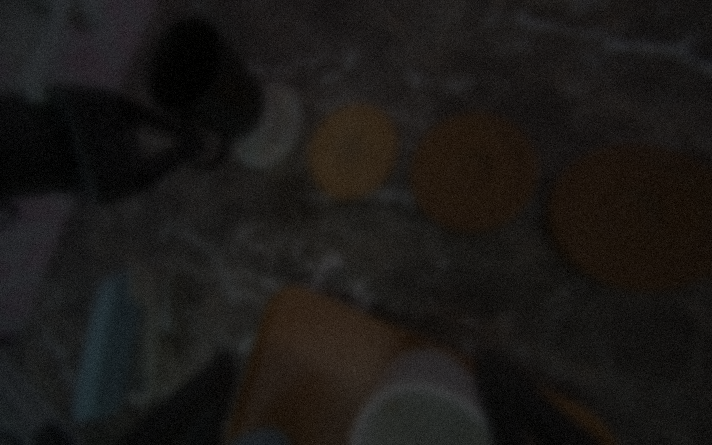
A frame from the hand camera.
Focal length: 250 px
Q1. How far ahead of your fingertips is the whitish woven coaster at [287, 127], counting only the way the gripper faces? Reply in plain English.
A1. 26.5 centimeters in the pointing direction.

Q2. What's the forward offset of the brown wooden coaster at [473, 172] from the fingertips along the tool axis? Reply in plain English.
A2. Around 16.9 centimeters forward.

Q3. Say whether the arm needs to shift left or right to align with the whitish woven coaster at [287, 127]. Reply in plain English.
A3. Left for the whitish woven coaster at [287, 127].

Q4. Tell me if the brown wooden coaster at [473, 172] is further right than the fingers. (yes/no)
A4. Yes.

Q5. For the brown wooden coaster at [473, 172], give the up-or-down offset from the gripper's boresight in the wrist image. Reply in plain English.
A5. Roughly 2.1 centimeters up.

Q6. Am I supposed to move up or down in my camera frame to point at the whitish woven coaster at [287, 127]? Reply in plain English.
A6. Go up.

